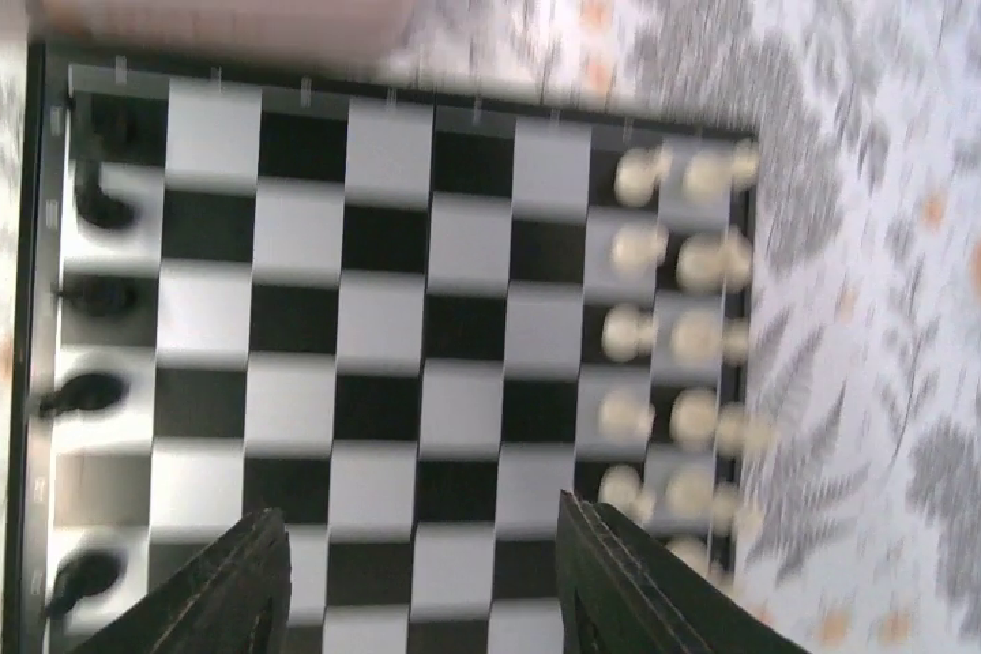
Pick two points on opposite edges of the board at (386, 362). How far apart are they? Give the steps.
Physical size ≈ 27.9 cm
Edges: (21, 347), (743, 377)
Apparent size = √((743 - 21)² + (377 - 347)²) = 723 px
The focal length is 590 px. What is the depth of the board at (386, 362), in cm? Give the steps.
Depth = focal length · physical size / apparent size = 590 · 27.9 / 723 = 22.8 cm
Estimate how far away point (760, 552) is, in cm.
27.0
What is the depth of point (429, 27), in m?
0.24
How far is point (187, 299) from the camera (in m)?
0.21
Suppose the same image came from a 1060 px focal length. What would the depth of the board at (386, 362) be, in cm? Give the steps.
Depth = focal length · physical size / apparent size = 1060 · 27.9 / 723 = 40.9 cm
